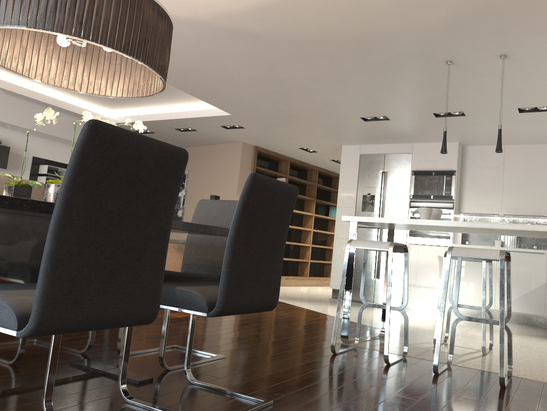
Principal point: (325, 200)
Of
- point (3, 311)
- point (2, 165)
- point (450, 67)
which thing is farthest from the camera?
point (2, 165)

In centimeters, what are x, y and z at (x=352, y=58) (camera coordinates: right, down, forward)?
(26, -132, 436)

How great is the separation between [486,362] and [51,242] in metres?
3.12

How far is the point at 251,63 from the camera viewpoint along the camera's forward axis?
4706mm

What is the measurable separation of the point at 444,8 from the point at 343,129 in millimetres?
3537

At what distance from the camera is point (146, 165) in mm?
1370

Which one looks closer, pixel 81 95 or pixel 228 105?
pixel 228 105

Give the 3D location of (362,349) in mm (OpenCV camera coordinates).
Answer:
(278, 1109, 3518)

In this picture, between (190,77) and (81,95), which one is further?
(81,95)

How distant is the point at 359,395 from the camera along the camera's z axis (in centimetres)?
232

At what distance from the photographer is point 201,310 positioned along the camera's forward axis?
5.90ft

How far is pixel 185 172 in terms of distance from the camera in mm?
9039

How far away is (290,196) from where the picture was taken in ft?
6.79

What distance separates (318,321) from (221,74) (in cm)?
281

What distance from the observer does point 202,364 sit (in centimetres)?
265

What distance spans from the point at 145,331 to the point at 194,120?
14.2ft

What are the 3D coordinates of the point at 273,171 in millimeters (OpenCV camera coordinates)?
(-965, -550, 8828)

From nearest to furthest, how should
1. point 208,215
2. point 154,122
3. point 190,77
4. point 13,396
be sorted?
point 13,396 → point 208,215 → point 190,77 → point 154,122

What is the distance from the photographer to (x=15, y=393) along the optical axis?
191cm

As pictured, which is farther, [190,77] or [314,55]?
[190,77]

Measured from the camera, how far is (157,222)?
146cm

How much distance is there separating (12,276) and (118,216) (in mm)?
938

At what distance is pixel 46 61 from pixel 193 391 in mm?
1638
